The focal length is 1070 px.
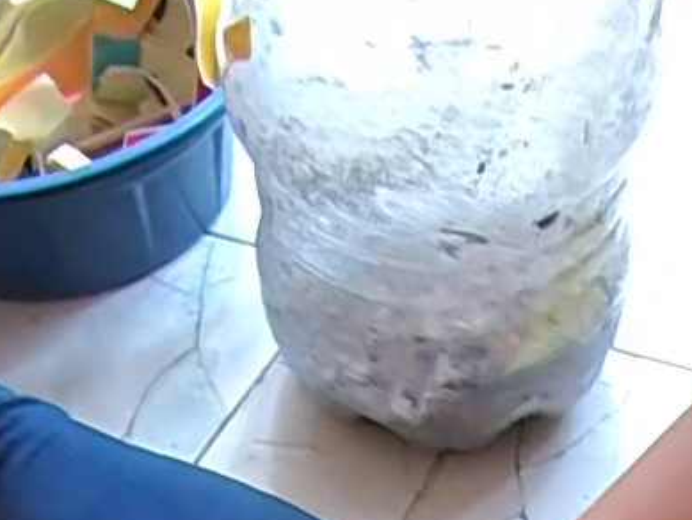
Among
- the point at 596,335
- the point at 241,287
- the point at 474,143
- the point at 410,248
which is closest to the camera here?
the point at 474,143

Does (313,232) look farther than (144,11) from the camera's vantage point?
No

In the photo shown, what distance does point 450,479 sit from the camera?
68.3cm

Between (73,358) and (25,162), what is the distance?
20.0 cm

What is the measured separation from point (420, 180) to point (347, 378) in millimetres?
172

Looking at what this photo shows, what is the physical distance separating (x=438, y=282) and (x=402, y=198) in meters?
0.07

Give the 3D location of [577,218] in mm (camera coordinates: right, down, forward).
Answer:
(126, -23, 578)

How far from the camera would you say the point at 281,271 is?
0.64m

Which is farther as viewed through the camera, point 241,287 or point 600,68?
point 241,287

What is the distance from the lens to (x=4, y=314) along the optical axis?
2.841 feet

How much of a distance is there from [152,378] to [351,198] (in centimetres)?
30.1

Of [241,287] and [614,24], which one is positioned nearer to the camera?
[614,24]

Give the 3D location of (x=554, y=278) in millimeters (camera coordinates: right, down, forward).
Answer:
(118, 11, 601)

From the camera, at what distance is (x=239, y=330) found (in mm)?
797

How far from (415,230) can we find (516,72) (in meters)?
0.10

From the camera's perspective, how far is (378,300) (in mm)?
604

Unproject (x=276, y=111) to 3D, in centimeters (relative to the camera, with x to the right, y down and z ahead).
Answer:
(-3.4, -7.3, 54.4)

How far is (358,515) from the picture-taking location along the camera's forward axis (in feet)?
2.27

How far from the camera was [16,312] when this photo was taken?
0.86m

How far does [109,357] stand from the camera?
0.80 meters

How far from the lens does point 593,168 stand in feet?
1.82

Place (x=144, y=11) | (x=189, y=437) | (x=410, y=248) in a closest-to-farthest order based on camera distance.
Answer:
(x=410, y=248) < (x=189, y=437) < (x=144, y=11)

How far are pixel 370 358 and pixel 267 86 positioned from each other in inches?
6.73
